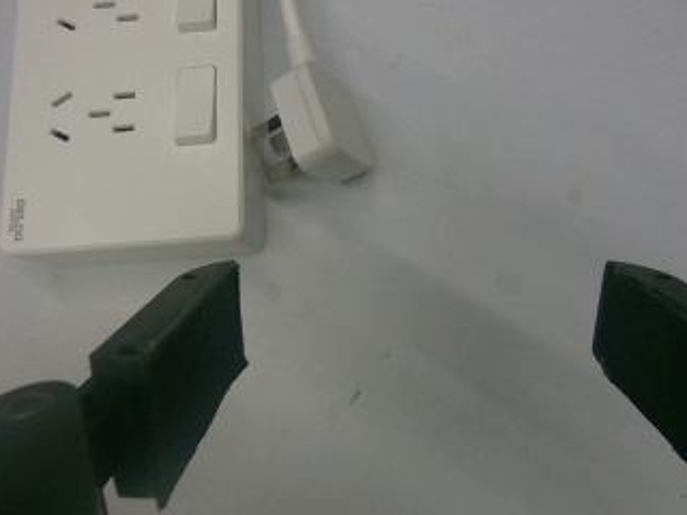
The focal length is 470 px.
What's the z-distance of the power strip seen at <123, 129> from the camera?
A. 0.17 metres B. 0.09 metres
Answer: A
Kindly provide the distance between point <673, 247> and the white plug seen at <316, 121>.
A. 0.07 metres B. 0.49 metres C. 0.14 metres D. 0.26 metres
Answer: C
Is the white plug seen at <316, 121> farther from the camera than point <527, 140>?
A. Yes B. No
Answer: B
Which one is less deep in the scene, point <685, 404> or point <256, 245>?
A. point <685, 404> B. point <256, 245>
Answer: A
